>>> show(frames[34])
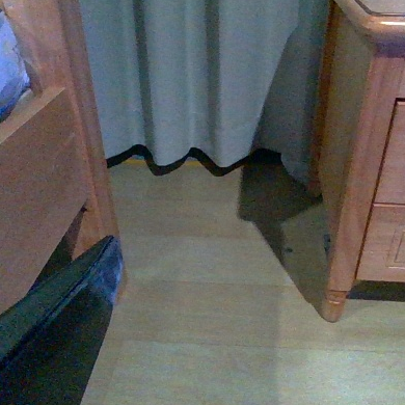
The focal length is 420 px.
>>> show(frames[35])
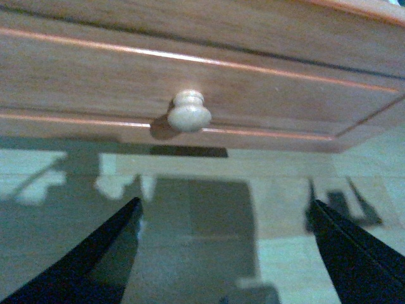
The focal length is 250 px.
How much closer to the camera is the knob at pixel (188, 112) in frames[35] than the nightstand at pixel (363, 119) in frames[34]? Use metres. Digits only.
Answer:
0.342
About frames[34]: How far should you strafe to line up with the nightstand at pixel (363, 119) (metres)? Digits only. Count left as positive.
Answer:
-0.122
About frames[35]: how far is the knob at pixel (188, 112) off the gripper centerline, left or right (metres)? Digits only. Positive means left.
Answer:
+0.016
